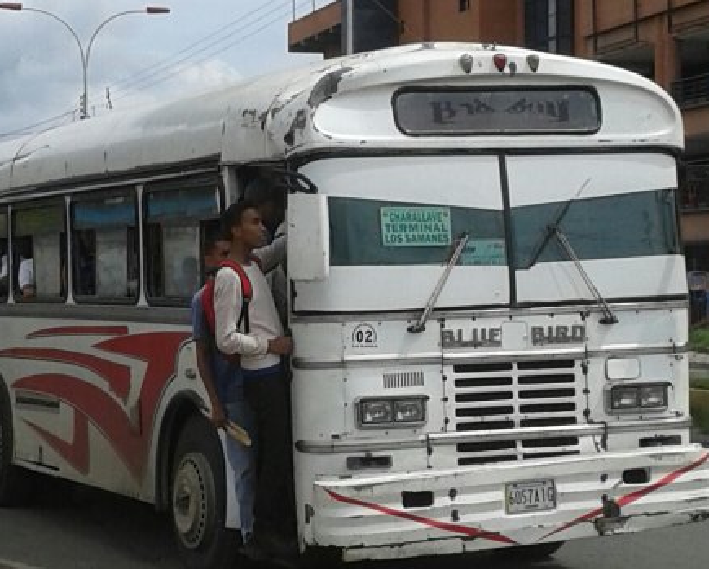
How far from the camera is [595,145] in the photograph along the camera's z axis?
8493 millimetres

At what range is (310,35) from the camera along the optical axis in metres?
71.0

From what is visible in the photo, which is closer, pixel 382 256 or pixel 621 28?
pixel 382 256

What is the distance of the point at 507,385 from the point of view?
8.17m

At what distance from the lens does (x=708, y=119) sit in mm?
53579

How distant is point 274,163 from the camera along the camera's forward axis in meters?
8.20

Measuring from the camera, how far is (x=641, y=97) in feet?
28.5

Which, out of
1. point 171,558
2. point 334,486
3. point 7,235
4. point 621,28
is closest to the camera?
point 334,486

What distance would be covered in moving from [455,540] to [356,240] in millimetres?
1574

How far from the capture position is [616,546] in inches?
397

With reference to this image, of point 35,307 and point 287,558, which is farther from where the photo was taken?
point 35,307

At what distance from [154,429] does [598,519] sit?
2.79m

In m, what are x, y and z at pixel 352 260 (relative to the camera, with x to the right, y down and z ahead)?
(-0.01, -0.12, 7.94)

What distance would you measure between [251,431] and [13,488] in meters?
4.61

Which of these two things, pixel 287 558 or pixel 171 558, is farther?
pixel 171 558

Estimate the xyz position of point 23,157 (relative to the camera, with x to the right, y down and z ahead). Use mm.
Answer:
(-2500, -961, 11903)

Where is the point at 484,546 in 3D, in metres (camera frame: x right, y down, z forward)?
(0.65, 1.31, 7.95)

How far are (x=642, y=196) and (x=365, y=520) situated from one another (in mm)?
2382

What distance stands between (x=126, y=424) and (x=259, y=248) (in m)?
2.13

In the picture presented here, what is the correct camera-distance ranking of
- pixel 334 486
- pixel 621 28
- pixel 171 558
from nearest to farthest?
pixel 334 486 → pixel 171 558 → pixel 621 28

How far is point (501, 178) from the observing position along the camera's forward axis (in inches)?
325

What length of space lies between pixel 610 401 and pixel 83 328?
392cm

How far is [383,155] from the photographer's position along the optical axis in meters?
8.05
